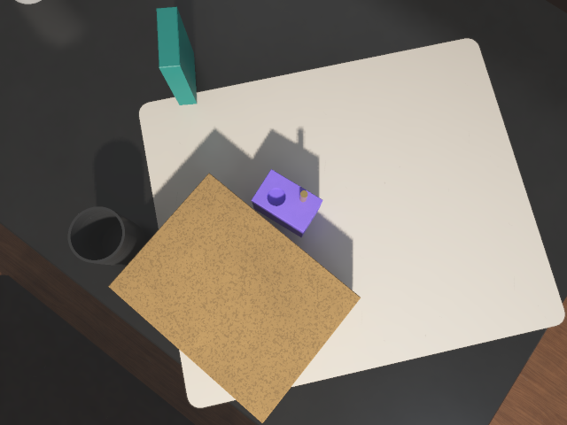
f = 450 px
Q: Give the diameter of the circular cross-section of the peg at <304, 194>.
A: 0.7 centimeters
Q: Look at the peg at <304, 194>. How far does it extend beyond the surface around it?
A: 2.2 centimeters
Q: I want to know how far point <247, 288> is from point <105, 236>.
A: 18.3 centimeters
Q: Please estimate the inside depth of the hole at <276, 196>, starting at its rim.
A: 0.9 centimeters
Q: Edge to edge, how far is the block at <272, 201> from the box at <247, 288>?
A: 0.6 centimeters
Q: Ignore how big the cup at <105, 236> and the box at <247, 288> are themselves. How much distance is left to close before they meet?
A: 1.0 centimeters
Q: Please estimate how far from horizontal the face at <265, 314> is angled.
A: 0 degrees
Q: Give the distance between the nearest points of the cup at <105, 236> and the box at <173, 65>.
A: 14.8 centimeters
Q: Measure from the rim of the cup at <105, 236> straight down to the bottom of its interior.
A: 7.2 centimeters
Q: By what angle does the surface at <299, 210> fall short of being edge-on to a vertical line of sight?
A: 90 degrees
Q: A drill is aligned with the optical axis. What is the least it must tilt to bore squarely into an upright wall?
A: 80 degrees
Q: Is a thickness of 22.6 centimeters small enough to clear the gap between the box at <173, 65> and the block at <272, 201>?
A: no
